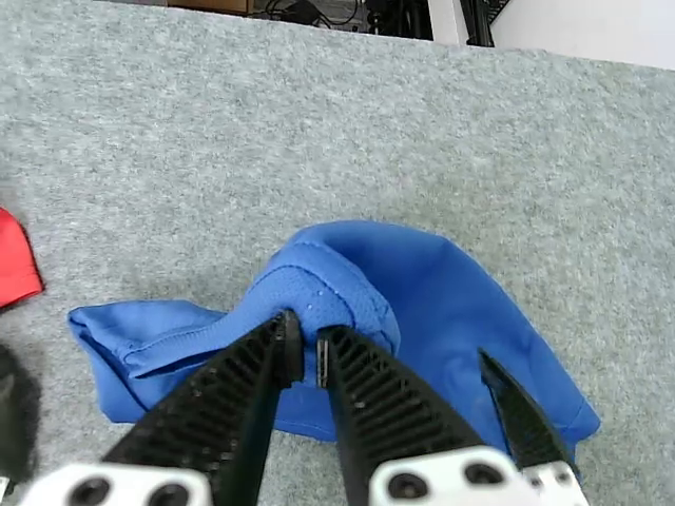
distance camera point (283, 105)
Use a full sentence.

From the lens, point (283, 105) is about 364 millimetres away.

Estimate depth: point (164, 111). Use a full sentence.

Looking through the camera, point (164, 111) is about 351 millimetres away.

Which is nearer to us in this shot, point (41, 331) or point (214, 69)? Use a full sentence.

Measured from the camera, the closer of point (41, 331) and point (214, 69) is point (41, 331).

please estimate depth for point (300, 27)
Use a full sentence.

The camera sees point (300, 27) at a depth of 384 millimetres.

